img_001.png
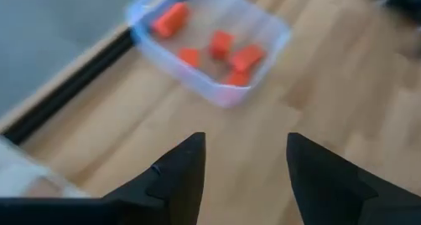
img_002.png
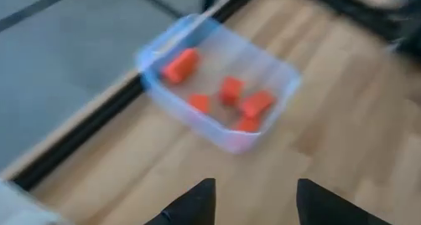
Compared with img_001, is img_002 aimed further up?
yes
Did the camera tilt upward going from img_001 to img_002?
yes
